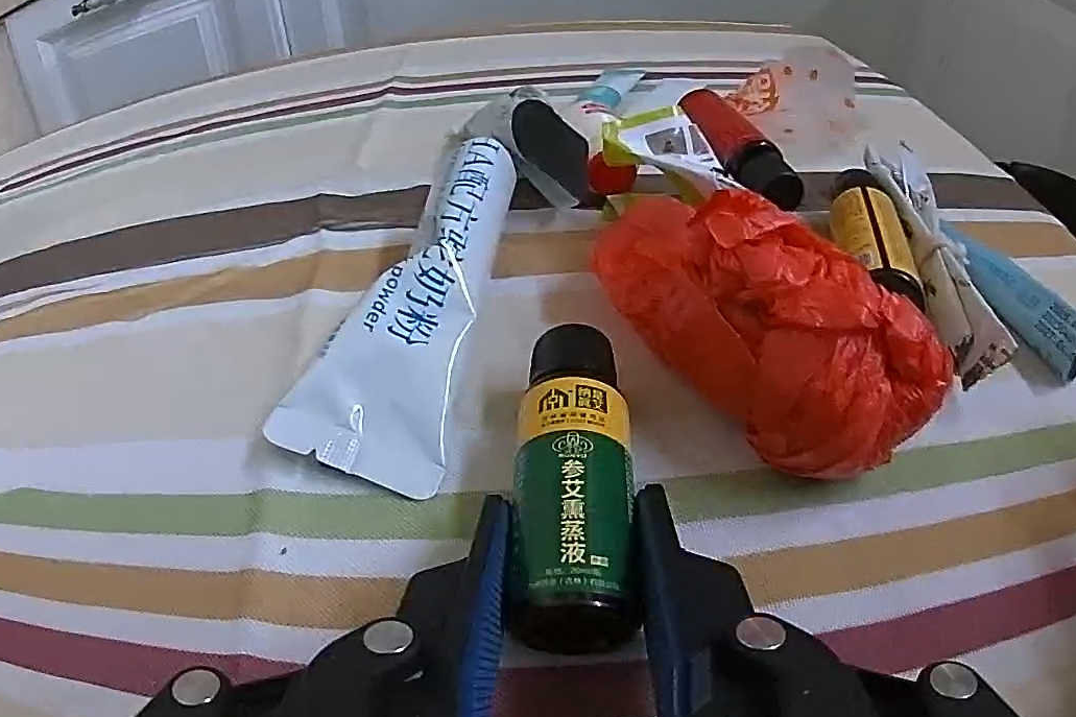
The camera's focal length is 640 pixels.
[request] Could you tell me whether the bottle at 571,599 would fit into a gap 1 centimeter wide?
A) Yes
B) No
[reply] B
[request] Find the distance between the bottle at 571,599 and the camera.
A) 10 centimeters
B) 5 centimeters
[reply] A
